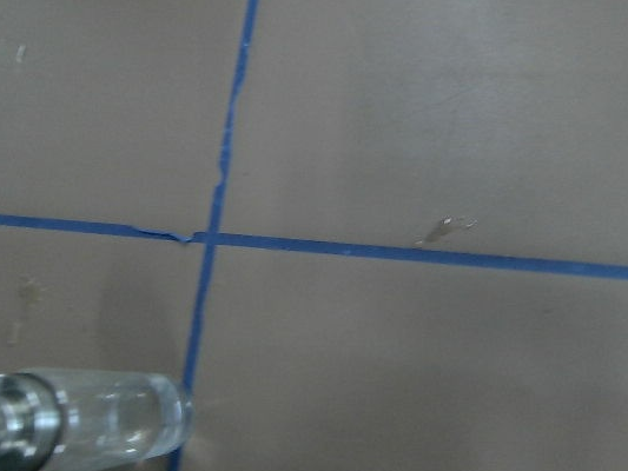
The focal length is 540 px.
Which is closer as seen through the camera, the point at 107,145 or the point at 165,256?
the point at 165,256

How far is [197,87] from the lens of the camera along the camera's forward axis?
0.49 m

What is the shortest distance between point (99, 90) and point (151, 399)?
290 mm

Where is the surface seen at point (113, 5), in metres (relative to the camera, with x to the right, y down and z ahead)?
(-0.191, -0.219, 0.526)

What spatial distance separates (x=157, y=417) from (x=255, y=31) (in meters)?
0.33

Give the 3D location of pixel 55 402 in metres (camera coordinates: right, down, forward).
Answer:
(-0.140, 0.091, 0.298)

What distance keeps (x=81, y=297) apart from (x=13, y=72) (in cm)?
23.9

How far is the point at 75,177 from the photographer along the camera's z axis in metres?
0.49

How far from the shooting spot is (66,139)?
0.50 meters

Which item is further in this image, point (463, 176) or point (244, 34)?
point (244, 34)

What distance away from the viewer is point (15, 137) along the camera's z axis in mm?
511

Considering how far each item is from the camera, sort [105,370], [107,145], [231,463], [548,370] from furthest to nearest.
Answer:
[107,145], [105,370], [231,463], [548,370]

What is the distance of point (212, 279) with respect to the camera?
440 mm

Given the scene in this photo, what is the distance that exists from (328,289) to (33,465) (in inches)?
8.72

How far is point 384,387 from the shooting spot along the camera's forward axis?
39.4 cm

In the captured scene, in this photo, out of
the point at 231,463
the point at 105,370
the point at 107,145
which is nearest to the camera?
the point at 231,463

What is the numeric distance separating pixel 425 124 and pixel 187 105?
0.681ft

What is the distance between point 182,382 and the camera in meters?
0.42

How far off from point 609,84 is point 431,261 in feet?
0.64

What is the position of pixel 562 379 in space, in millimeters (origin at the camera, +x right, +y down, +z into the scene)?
(172, 100, 372)

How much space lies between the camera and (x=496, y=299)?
0.39 metres

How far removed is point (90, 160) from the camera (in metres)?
0.49

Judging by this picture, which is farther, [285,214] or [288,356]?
[285,214]
